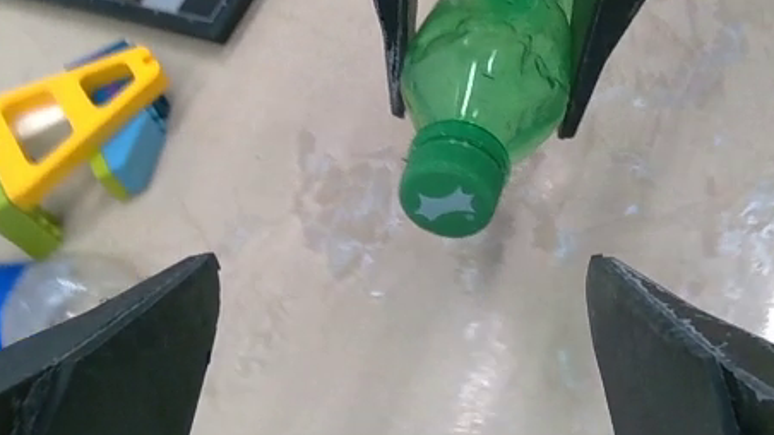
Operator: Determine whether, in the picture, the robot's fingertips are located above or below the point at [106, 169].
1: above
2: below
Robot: 2
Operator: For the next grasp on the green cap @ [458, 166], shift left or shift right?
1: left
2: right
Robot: 2
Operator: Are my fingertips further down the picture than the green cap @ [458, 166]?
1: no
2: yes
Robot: 2
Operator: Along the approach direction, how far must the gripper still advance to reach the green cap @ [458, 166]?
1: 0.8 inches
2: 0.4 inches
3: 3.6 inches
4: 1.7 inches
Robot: 4
